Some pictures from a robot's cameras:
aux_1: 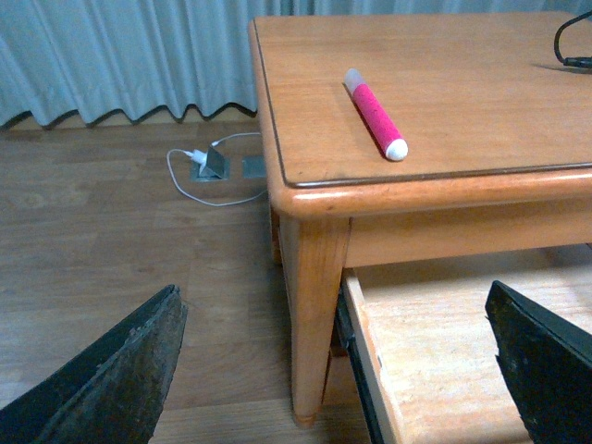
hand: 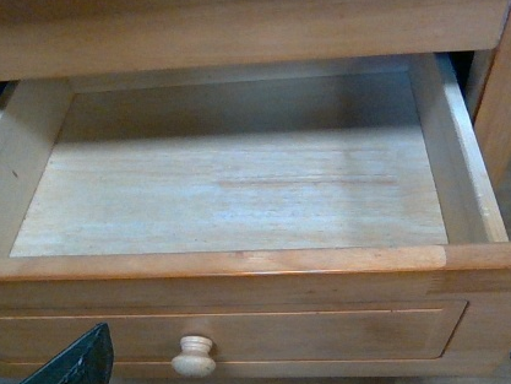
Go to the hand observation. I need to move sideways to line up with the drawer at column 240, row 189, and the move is 2.7 cm to the left.
